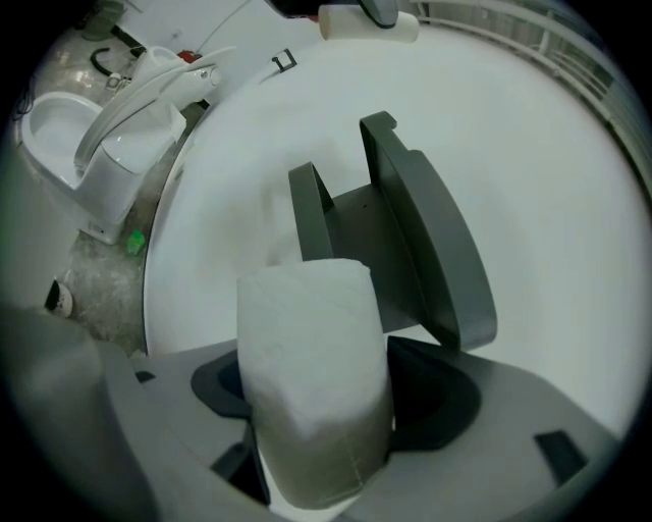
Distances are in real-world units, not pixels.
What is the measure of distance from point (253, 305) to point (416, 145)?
27.1 centimetres

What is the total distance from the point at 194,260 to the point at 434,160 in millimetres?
463

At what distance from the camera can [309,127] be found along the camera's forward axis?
24.2 centimetres

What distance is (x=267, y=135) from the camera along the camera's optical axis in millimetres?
268

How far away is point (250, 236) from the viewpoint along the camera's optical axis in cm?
23.4

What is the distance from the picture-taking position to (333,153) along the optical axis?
22.0 centimetres

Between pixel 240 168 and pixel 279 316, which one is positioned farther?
pixel 240 168

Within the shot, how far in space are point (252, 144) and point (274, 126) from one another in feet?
0.208

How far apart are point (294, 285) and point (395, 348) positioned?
0.191 ft

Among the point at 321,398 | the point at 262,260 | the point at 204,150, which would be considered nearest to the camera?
the point at 321,398

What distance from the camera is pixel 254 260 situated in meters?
0.224

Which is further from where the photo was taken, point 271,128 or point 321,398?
point 271,128

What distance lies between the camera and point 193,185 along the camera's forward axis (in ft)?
0.992

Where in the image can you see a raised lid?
(409, 246)

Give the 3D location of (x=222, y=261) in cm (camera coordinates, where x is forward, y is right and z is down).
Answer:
(23.9, -18.7, 0.3)

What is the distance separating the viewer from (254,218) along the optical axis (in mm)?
238

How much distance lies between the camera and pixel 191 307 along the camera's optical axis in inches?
9.58

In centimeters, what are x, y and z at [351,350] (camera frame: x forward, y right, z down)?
(5.9, 1.0, 3.8)
